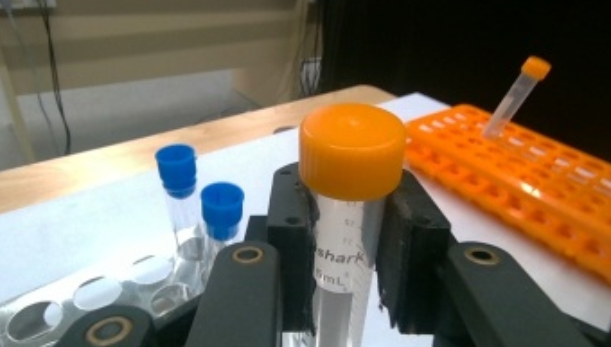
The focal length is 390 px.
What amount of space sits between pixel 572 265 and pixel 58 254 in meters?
0.401

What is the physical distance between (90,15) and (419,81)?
1.111m

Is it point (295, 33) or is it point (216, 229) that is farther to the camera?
point (295, 33)

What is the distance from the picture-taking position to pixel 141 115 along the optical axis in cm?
190.6

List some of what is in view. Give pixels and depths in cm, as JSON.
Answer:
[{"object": "orange-capped tube", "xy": [354, 195], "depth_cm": 8.8}]

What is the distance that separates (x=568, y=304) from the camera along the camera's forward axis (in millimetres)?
286

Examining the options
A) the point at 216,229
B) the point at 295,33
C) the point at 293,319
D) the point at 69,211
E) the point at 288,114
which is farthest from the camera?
the point at 295,33

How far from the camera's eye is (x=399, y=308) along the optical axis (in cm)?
8.5

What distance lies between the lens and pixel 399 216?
0.280ft

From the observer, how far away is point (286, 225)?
0.266 feet

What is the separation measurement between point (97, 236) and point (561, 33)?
1108mm

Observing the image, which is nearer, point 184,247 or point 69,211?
point 184,247

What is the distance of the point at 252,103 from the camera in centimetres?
215.0

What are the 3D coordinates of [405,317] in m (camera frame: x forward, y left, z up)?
(0.084, -0.022, -0.032)

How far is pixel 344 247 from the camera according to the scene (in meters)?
0.094

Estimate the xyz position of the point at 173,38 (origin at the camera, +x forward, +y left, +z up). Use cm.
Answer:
(149.0, 50.1, 51.0)

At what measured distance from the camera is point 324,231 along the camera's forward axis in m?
0.093

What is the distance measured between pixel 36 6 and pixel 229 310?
1463 millimetres
